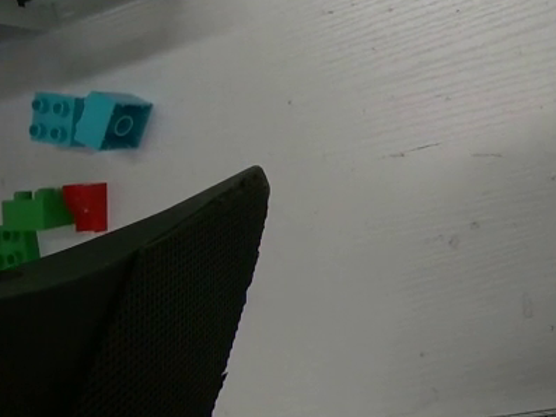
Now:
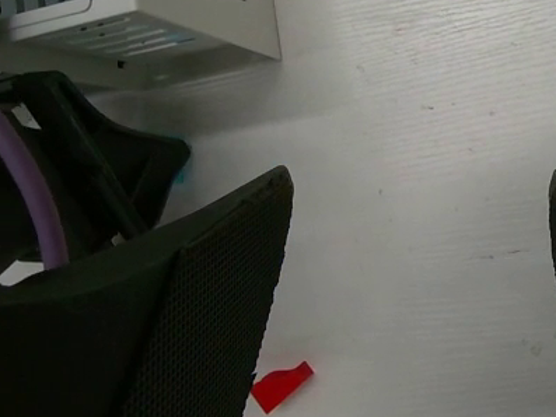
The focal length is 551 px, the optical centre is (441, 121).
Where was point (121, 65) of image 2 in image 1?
[21, 2]
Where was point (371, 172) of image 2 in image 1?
[279, 85]
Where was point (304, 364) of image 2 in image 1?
hidden
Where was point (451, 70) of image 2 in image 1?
out of view
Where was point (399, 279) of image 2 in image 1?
[314, 188]
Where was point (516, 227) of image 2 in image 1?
[423, 123]
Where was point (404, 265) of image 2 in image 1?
[317, 174]
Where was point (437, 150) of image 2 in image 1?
[340, 55]
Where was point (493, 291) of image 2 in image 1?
[406, 190]
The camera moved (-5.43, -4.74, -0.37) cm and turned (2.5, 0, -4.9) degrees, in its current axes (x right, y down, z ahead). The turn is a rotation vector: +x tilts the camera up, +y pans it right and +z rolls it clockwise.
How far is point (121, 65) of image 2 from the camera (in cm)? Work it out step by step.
In image 1: (21, 2)
Lens distortion: too large to triangulate
Estimated depth ~ 36.0 cm
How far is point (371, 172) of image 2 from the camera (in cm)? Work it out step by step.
In image 1: (279, 85)
Lens distortion: small
With the camera's turn undone = (279, 85) rotated by (-2.5, 0, 4.9) degrees = (282, 95)
Parallax in x = 282 - 371 = -89 px
Pixels from centre = 282 - 441 = -159 px
Depth = (focal length * move right - pixels from centre * move ahead) / parallax = (551 * (-5.43) - (-159) * (-0.37)) / (-89) = (-2991.93 - 58.83) / (-89) = -3050.76 / (-89) = 34.3 cm
